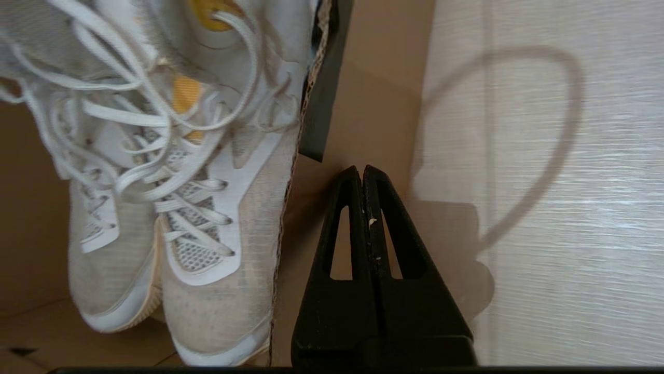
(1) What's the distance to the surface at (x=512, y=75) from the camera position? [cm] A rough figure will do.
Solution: 19
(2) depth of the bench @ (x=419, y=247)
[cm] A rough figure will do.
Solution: No bench in this image.
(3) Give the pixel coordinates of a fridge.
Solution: Not found.
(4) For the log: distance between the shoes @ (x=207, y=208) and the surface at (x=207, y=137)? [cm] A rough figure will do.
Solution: 3
